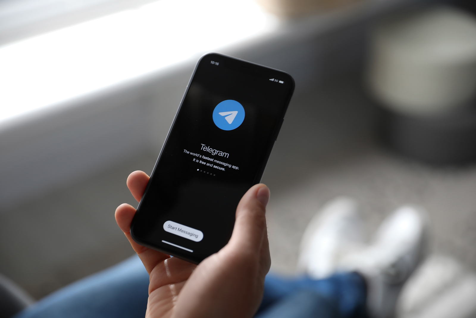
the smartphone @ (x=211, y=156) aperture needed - 2.8 inches
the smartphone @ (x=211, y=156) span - 5.6 inches
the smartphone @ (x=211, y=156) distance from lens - 16.7 inches
